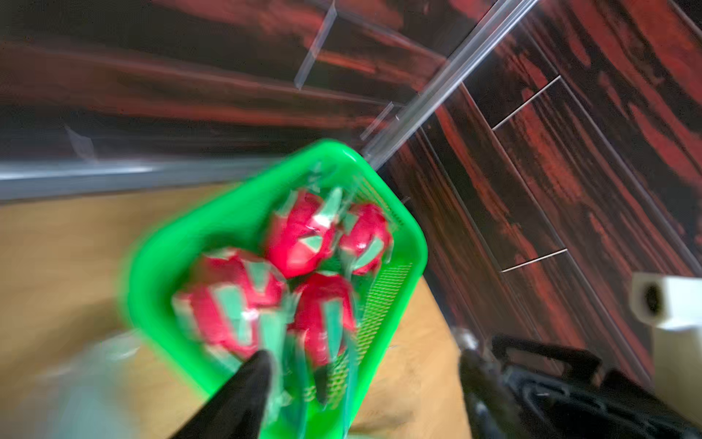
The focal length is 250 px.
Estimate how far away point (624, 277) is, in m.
0.37
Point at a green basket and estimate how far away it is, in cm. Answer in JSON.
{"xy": [230, 221], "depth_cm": 27.6}
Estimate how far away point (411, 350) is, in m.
0.46
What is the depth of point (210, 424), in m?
0.06
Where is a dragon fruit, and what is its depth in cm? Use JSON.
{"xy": [366, 238], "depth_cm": 37.6}
